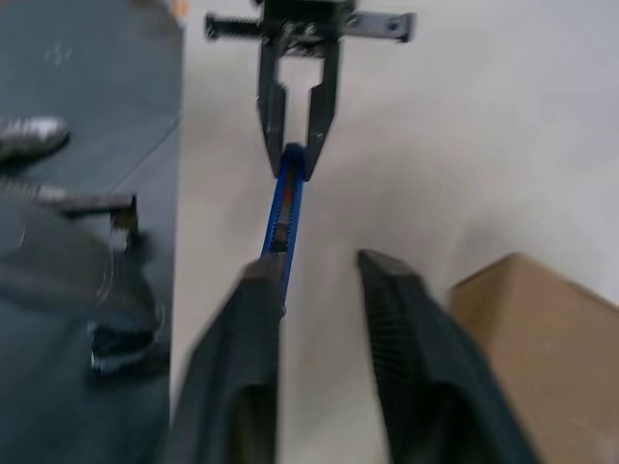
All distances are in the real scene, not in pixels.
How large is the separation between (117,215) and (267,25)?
72.7cm

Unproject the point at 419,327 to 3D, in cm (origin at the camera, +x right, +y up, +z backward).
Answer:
(2.0, -1.6, -6.4)

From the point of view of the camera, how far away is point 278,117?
0.639 ft

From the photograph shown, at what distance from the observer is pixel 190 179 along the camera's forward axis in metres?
0.23

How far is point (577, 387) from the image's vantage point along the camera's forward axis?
14.3cm

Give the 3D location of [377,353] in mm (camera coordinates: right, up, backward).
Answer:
(15, -25, -77)

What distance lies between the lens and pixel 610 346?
0.15m

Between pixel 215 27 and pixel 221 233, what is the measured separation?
0.357ft

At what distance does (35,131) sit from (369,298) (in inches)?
42.18

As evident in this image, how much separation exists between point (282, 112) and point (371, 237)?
3.37 inches

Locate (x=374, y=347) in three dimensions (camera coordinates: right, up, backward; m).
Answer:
(0.015, -0.024, -0.079)

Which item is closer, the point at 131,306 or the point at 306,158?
the point at 306,158

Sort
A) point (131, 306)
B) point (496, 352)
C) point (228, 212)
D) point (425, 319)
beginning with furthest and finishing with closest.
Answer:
1. point (131, 306)
2. point (228, 212)
3. point (496, 352)
4. point (425, 319)

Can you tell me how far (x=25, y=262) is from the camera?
31.2 centimetres

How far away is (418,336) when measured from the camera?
0.06m

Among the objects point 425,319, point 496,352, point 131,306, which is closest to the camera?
point 425,319

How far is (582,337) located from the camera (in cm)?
15.4

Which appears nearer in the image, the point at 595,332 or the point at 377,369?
the point at 377,369

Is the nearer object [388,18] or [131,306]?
[388,18]

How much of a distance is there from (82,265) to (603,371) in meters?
0.41

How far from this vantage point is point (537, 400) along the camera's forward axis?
13.9 centimetres

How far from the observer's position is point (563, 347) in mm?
151

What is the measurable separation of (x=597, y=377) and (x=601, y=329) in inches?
0.85
